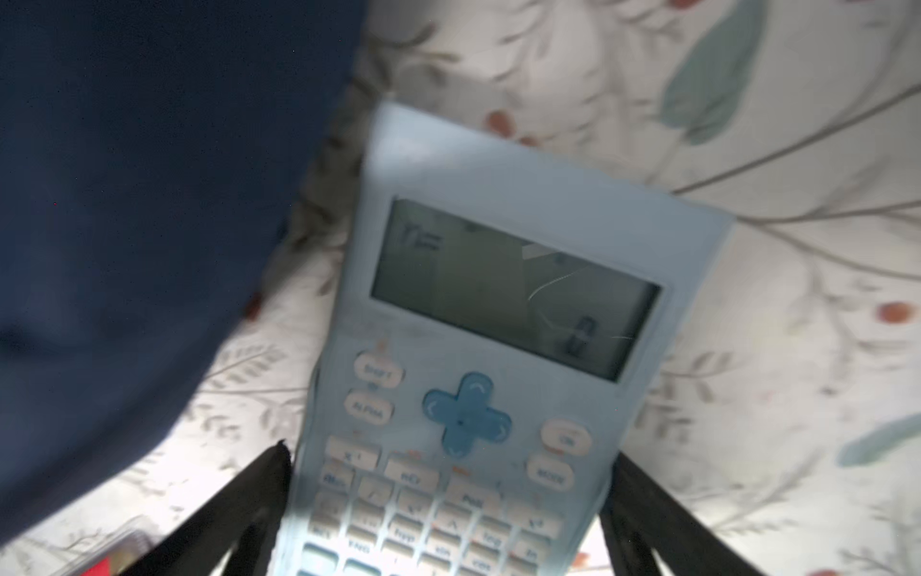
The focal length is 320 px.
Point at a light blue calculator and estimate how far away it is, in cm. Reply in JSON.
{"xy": [474, 349], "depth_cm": 7.6}
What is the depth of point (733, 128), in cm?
7.4
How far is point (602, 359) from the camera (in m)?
0.075
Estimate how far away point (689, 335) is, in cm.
8.5
